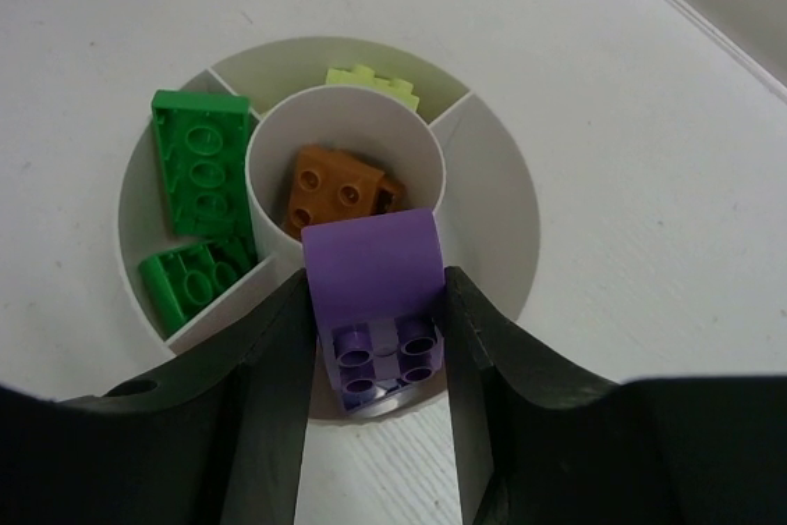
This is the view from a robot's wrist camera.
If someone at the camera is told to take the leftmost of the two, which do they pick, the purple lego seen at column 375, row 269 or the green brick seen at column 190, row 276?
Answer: the green brick
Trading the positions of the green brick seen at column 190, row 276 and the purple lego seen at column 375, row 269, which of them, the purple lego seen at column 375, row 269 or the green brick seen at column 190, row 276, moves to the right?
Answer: the green brick
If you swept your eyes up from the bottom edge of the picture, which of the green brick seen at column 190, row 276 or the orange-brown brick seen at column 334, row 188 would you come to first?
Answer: the green brick
